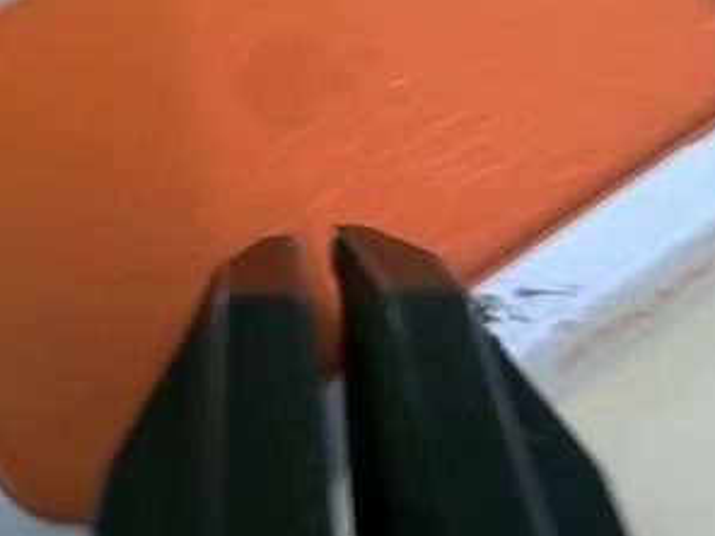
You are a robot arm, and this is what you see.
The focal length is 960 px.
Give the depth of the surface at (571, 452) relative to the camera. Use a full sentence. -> The z-distance from the camera to the surface at (571, 452) is 3 in.
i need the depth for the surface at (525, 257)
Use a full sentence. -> The distance between the lens and the surface at (525, 257) is 4 in.
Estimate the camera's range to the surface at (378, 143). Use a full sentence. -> From where the picture was taken, the surface at (378, 143) is about 5 in away.
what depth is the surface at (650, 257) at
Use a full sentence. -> In this image, the depth of the surface at (650, 257) is roughly 4 in.
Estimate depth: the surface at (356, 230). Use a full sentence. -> In this image, the depth of the surface at (356, 230) is roughly 4 in.
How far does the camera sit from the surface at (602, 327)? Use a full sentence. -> Relative to the camera, the surface at (602, 327) sits at a depth of 5 in.
